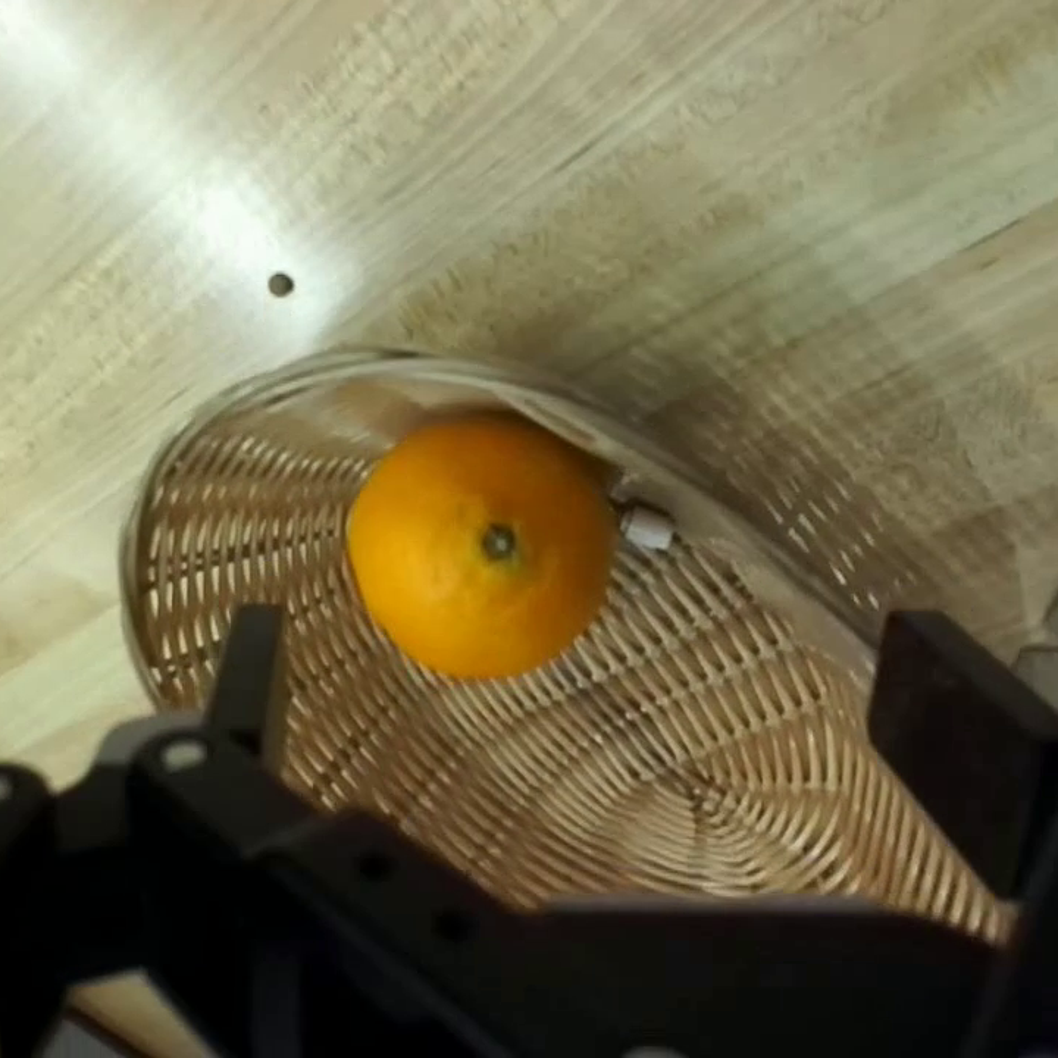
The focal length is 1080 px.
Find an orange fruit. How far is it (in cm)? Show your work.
Position in the image: (478, 534)
Edge pixels: (348, 546), (613, 546)
Size in pixels = 613 − 348 = 265 px
Actual size ≈ 5.5 cm
Distance = focal length × actual size / size in pixels = 1080 × 5.5 / 265 = 22.4 cm
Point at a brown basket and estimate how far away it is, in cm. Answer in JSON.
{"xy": [660, 769], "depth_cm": 27.5}
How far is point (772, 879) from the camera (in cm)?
27.5
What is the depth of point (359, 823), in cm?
9.5
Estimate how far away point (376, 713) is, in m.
0.295
